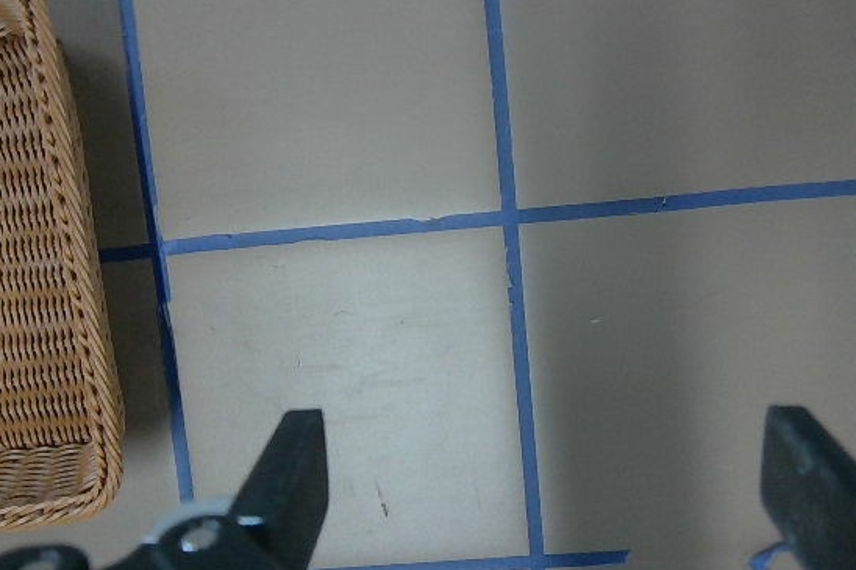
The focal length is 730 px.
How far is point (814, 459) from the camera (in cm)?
12.1
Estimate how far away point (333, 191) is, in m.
0.482
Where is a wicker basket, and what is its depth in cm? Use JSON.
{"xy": [49, 392], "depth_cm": 48.9}
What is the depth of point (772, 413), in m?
0.141
